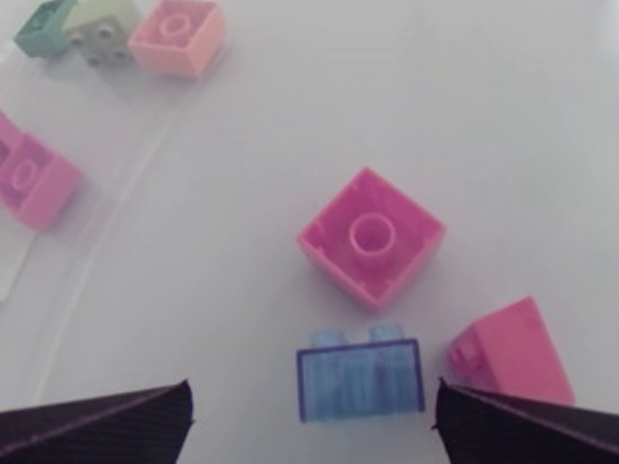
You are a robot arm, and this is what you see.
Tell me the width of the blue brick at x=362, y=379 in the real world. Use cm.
It's about 1.9 centimeters across.
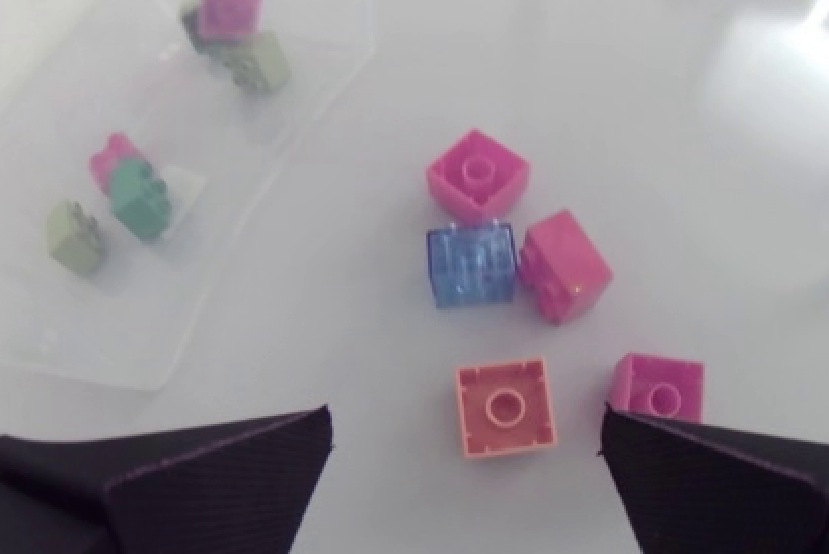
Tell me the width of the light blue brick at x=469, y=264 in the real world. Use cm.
It's about 3.2 centimeters across.
